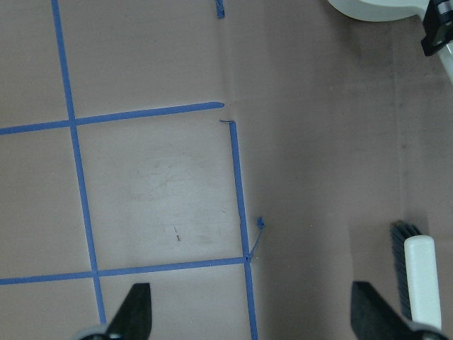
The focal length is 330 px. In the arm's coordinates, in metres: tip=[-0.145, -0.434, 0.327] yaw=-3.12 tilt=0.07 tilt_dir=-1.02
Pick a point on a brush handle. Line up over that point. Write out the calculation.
Brush handle: pixel (419, 247)
Spot straight below the gripper: (246, 197)
Error right in the image ≈ 0.229 m
Error up in the image ≈ -0.063 m
Image right, in the arm's axes = (cos(yaw), sin(yaw)) = (cos(-3.12), sin(-3.12)) = (-1.000, -0.022)
Image up, in the arm's axes = (-sin(yaw), cos(yaw)) = (0.022, -1.000)
Move = error right × image right + error up × image up = 0.229 × (-1.000, -0.022) + (-0.063) × (0.022, -1.000) = (-0.230, 0.058) m
Goal = tip + move = (-0.145, -0.434) + (-0.230, 0.058) = (-0.375, -0.376) m
Distance to move = √((-0.230)² + 0.058²) = 0.237 m
Lined up before the move (within 0.02 m)? 0.237 ≥ 0.02, so no
